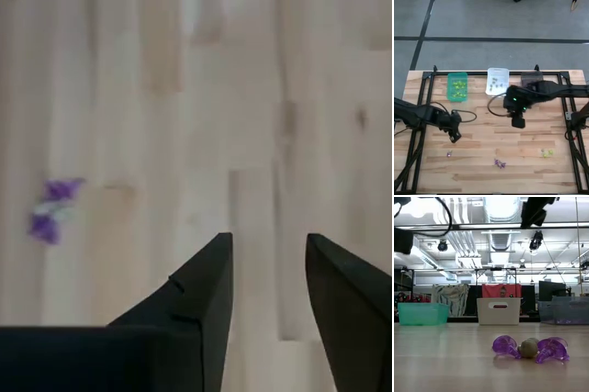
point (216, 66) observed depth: 34.8 centimeters.
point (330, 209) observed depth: 31.0 centimeters.
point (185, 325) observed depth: 5.9 centimeters.
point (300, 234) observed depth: 31.3 centimeters.
